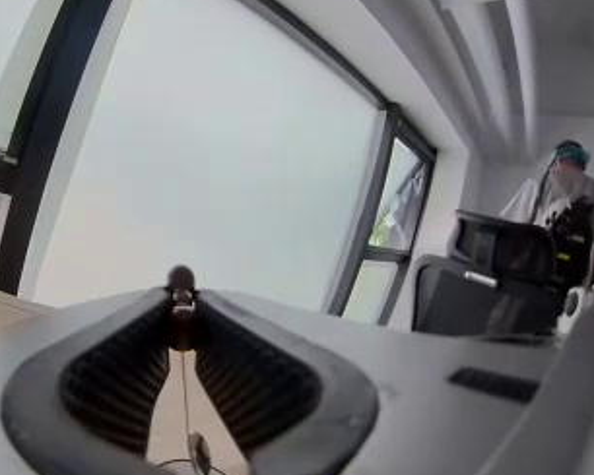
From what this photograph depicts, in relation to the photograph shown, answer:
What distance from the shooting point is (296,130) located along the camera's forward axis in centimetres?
127.0

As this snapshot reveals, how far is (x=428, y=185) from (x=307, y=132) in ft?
5.02

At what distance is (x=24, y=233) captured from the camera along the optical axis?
1.741ft

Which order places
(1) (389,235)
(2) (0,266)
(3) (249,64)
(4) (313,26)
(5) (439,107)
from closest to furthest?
(2) (0,266) < (3) (249,64) < (4) (313,26) < (5) (439,107) < (1) (389,235)

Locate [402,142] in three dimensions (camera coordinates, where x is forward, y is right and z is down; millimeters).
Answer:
(2127, 782, -632)

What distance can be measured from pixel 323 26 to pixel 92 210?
1154mm

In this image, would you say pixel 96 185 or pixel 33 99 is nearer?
pixel 33 99

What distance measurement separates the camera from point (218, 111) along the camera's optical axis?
947 millimetres

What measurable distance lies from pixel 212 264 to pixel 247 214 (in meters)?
0.25

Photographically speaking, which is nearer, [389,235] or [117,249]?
[117,249]

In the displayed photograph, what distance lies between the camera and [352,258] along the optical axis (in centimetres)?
186.3

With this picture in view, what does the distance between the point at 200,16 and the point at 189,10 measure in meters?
0.05

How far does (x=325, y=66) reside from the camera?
130.2cm

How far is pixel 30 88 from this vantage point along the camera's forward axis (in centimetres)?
42.6

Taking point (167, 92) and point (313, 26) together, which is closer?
point (167, 92)

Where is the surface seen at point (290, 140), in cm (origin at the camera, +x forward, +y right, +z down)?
(126.0, -1.4, -41.3)

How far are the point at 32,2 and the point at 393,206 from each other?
248.3 centimetres

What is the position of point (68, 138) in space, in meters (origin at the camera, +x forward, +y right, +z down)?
(0.603, -0.612, -0.247)

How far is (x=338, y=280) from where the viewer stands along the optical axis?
1.89m

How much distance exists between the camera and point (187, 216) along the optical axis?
0.99 meters

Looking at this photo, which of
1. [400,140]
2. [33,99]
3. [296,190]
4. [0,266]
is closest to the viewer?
[33,99]

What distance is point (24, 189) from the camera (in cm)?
49.5

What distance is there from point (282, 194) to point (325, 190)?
313 millimetres
